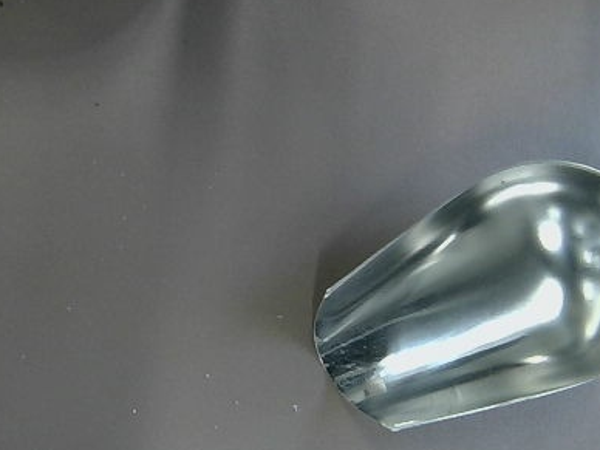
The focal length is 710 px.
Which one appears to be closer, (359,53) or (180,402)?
(180,402)

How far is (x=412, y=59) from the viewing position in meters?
0.35

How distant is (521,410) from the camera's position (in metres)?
0.35

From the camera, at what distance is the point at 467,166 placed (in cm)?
35.3

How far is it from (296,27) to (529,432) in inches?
8.72

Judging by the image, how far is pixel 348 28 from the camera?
35.0 cm

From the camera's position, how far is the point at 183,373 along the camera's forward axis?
32.6 centimetres

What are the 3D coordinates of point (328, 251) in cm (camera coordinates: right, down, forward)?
(1.3, 1.2, 34.0)

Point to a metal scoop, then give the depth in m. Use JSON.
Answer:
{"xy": [490, 296], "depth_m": 0.322}

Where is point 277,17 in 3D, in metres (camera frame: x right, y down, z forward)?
(-0.011, -0.098, 0.346)

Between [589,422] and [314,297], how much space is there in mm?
144

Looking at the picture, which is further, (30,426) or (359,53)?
(359,53)

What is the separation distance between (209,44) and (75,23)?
0.06m

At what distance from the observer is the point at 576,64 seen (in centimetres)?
36.3

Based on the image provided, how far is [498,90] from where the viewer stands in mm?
357

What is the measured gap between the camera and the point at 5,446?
0.31m

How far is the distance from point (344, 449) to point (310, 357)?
0.149 feet
